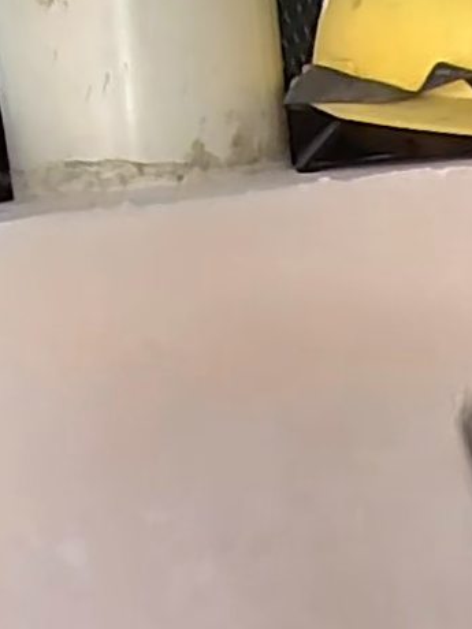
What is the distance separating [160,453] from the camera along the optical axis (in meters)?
0.451

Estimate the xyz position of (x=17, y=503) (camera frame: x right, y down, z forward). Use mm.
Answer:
(-111, 96, 439)

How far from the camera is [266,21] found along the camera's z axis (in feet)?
2.037

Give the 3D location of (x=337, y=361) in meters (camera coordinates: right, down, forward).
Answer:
(0.053, 0.025, 0.461)

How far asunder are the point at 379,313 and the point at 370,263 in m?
0.028

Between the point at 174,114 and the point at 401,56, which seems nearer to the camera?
the point at 401,56

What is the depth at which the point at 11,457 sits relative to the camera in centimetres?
43.4

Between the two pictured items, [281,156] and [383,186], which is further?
[281,156]

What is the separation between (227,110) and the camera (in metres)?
0.600

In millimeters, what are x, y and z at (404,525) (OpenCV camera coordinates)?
(91, 115, 477)

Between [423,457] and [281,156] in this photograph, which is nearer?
[423,457]

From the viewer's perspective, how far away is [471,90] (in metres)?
0.507

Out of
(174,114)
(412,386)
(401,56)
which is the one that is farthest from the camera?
(174,114)

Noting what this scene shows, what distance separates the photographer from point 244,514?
1.507ft

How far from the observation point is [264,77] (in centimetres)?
61.5

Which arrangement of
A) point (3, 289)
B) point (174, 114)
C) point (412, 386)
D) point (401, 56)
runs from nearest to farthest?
point (3, 289) < point (412, 386) < point (401, 56) < point (174, 114)

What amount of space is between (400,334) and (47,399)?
18.7 centimetres

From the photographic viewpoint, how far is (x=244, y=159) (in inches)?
24.04

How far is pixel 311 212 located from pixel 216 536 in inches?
6.92

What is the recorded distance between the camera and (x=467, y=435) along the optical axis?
477mm

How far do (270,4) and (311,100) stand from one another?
125 millimetres

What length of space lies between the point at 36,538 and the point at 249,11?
1.245 feet

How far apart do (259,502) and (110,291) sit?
5.36 inches
